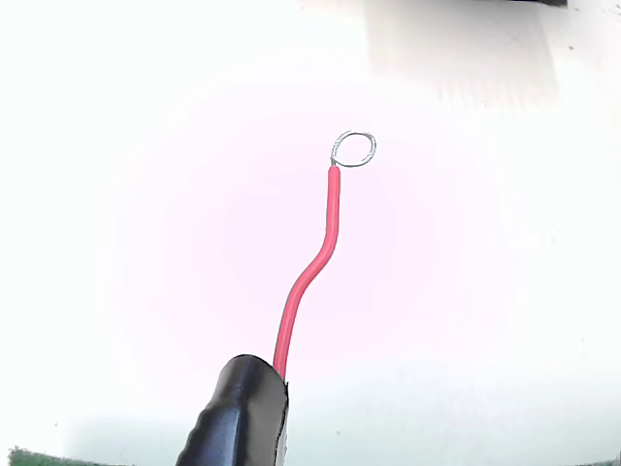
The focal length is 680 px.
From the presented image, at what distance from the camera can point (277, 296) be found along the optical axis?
250mm

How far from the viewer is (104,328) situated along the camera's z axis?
0.247 metres

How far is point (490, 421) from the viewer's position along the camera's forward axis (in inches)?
8.83

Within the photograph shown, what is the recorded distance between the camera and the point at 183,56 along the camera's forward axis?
30.7 cm

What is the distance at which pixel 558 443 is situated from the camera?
218 mm

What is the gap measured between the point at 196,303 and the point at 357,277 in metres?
0.062

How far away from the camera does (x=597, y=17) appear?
0.309 meters

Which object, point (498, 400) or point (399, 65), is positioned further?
point (399, 65)

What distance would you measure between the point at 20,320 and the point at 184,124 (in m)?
0.114

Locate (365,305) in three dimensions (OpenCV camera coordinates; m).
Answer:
(0.014, 0.026, 0.247)

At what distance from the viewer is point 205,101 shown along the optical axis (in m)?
0.293

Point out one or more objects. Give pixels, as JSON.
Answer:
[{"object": "ring terminal", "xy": [354, 148]}, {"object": "black sleeve", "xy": [241, 413]}, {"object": "wire", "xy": [309, 277]}]

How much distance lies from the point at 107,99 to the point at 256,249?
0.112 meters

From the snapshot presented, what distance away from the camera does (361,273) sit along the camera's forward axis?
9.94 inches

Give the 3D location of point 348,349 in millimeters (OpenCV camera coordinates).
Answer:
(7, 41, 240)

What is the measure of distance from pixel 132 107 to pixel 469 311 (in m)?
0.176

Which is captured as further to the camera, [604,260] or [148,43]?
[148,43]
